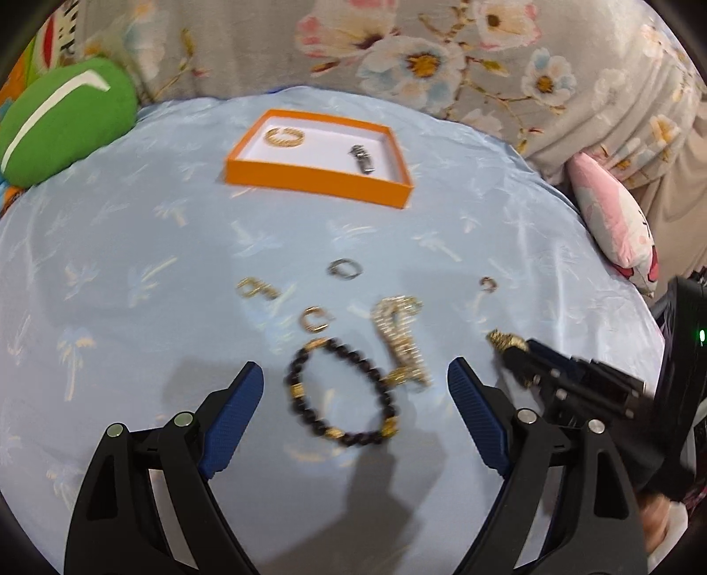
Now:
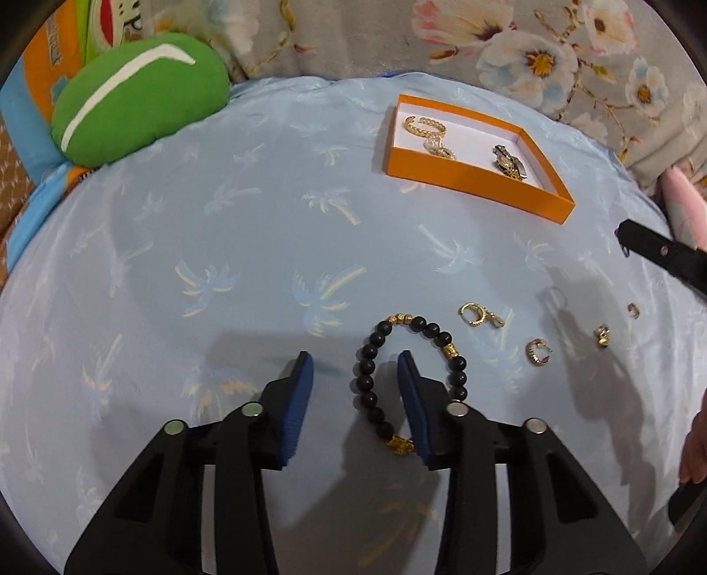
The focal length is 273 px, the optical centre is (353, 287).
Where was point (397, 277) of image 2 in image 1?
[198, 263]
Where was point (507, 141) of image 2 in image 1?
[371, 141]
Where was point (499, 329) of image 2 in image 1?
[278, 299]
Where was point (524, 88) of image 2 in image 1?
[406, 91]
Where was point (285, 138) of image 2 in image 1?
[162, 159]
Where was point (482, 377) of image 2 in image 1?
[249, 337]
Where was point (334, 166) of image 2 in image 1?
[188, 180]
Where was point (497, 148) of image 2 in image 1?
[354, 148]
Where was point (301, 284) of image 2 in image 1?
[134, 272]
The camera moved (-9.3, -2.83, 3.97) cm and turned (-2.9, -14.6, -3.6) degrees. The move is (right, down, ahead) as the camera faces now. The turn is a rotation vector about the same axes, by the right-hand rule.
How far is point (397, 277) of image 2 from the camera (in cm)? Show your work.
Same point in image 1: (198, 263)
Lens distortion: too large to triangulate
Depth by eye ~ 16.5 cm
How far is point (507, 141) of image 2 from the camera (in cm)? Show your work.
Same point in image 1: (371, 141)
Lens distortion: too large to triangulate
Depth by eye ~ 33.5 cm
